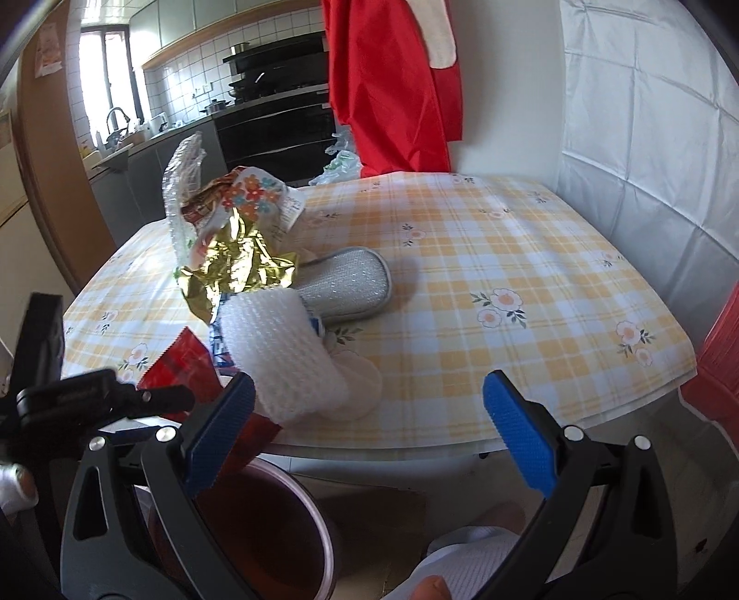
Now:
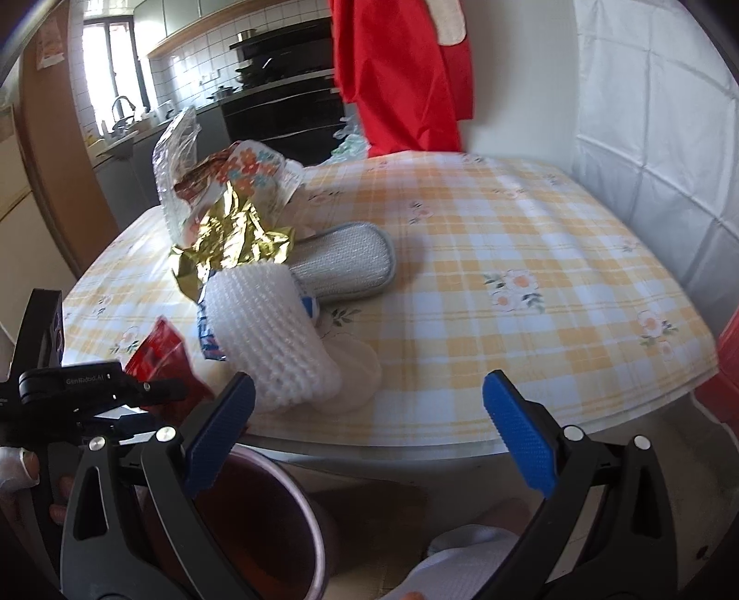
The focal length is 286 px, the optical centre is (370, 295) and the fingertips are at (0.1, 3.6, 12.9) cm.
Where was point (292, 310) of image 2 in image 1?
[304, 332]
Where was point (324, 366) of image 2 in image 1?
[333, 380]
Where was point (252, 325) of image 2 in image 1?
[269, 345]
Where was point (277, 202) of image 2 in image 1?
[281, 227]
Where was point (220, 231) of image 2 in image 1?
[227, 254]
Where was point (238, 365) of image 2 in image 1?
[257, 382]
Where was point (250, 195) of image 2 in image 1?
[255, 220]
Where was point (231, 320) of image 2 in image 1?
[250, 341]
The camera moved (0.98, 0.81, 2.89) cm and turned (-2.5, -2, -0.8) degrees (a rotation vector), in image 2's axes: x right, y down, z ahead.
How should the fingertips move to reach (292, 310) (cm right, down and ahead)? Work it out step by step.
Same point in image 1: (304, 332)
Lens distortion: small
Without the rotation = (304, 332) rotated by (2.5, 2, 0.8) degrees = (314, 318)
Parallax in x = 314 - 292 = 22 px
Pixels from centre = 314 - 370 = -56 px
Depth = (focal length * move right - pixels from centre * move ahead) / parallax = (286 * 0.98 - (-56) * 2.89) / 22 = (280.28 - (-161.84)) / 22 = 442.12 / 22 = 20.1 cm
Right of the camera = (x - centre x) * depth / focal length = (292 - 370) * 20.1 / 286 = -5.5 cm
Down from the camera = (y - centre y) * depth / focal length = (310 - 295) * 20.1 / 286 = 1.1 cm
Offset = (right, down, depth) - fingertips = (-5.5, 1.1, 20.1) - (0.1, 3.6, 12.9) = (-5.6, -2.5, 7.2) cm
Between the fingers? no
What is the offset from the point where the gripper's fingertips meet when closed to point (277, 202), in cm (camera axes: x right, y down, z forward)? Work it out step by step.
Same point in image 1: (281, 227)
Lens distortion: too large to triangulate
Depth by eye ≈ 30.6 cm
Right of the camera ≈ -10.7 cm
Down from the camera ≈ -10.8 cm
Offset = (right, down, depth) - fingertips = (-10.7, -10.8, 30.6) - (0.1, 3.6, 12.9) = (-10.8, -14.4, 17.7) cm
Between the fingers? no
